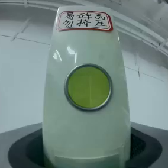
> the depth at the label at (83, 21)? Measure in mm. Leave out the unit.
100
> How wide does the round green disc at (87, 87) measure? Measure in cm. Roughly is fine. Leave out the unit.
4
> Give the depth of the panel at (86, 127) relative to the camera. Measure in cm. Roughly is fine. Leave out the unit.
7
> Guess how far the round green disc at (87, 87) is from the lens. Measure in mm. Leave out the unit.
76
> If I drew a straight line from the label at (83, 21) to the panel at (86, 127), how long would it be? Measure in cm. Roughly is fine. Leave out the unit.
12
